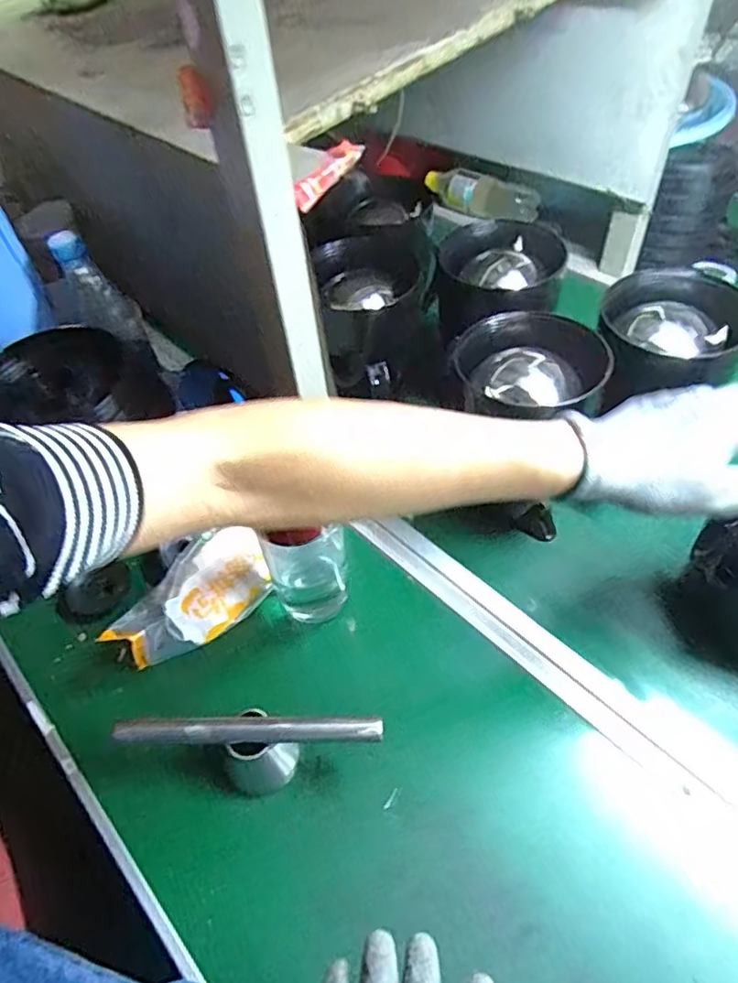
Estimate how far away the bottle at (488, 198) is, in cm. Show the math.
Edges: (424, 182), (538, 211)
Real span ≈ 20.2 cm
Span in the image = √((538 - 424)² + (211 - 182)²) = 118 px
Focal length ≈ 600 px
Distance from the camera = focal length · real span / span in the image = 600 · 20.2 / 118 = 102.7 cm
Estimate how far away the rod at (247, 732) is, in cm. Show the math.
Edges: (113, 734), (383, 727)
Real span ≈ 20.1 cm
Span in the image = √((383 - 113)² + (734 - 727)²) = 270 px
Distance from the camera = focal length · real span / span in the image = 600 · 20.1 / 270 = 44.7 cm
